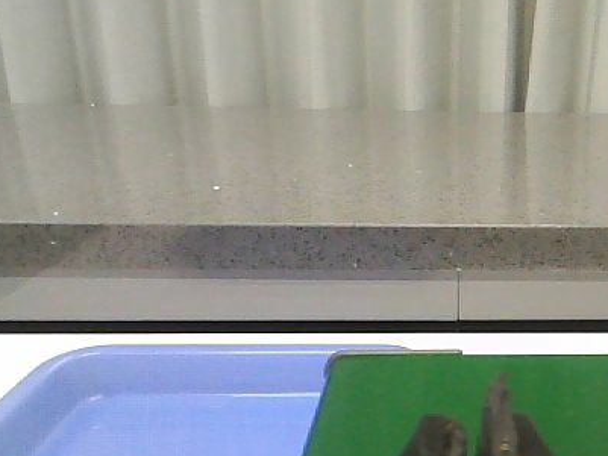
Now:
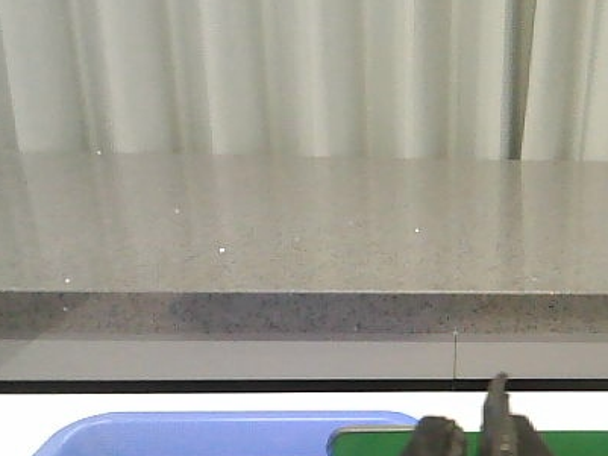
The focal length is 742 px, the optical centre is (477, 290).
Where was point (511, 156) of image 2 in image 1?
[515, 109]
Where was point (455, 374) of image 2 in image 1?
[458, 316]
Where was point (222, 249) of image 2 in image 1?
[216, 187]
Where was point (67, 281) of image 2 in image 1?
[55, 213]
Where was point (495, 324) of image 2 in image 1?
[498, 260]
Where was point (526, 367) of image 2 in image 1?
[532, 307]
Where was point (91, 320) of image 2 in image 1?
[80, 255]
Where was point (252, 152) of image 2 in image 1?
[250, 103]
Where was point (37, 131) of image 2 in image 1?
[29, 81]
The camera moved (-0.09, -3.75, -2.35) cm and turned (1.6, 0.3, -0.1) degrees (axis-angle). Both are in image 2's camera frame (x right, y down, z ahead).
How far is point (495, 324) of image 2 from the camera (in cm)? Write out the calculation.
Same point in image 1: (498, 260)
Lens distortion: small
Without the rotation = (498, 260) rotated by (-1.6, -0.3, 0.1) degrees = (494, 281)
Shift in y = 281 - 324 = -43 px
Pixels from centre = 281 - 290 = -9 px
Depth = (focal length * move down - pixels from centre * move ahead) / shift = (742 * (-3.75) - (-9) * (-2.35)) / (-43) = (-2782.5 - 21.15) / (-43) = -2803.65 / (-43) = 65.2 cm
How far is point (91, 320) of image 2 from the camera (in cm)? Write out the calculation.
Same point in image 1: (80, 255)
Lens distortion: small
Without the rotation = (80, 255) rotated by (-1.6, -0.3, 0.1) degrees = (75, 275)
Shift in y = 275 - 320 = -45 px
Pixels from centre = 275 - 290 = -15 px
Depth = (focal length * move down - pixels from centre * move ahead) / shift = (742 * (-3.75) - (-15) * (-2.35)) / (-45) = (-2782.5 - 35.25) / (-45) = -2817.75 / (-45) = 62.6 cm
